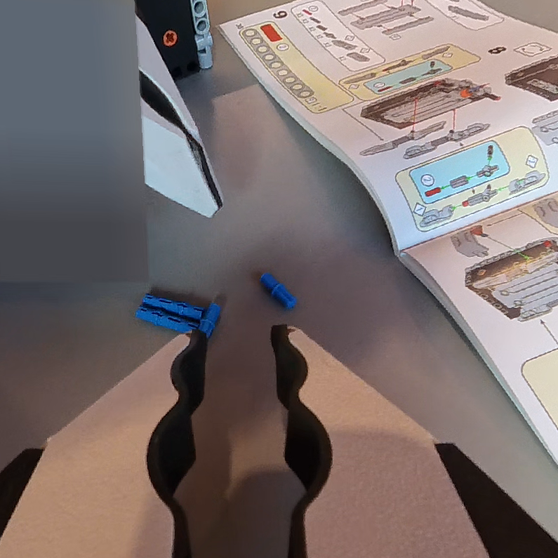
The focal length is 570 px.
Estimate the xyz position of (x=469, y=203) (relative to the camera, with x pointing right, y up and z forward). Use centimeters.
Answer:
(7.1, 2.6, 22.7)

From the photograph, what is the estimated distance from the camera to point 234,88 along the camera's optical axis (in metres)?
0.29

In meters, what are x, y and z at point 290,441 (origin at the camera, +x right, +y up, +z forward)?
(0.002, -0.032, 0.106)

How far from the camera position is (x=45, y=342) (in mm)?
200

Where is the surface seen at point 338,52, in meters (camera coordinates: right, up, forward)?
(0.027, 0.106, 0.304)

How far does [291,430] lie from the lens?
10.3cm

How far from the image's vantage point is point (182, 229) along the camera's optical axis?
234mm

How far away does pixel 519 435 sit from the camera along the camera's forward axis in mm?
173

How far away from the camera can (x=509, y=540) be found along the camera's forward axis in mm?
74

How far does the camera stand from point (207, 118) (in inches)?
11.00

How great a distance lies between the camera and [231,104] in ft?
0.94

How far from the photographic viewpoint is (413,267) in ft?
0.70
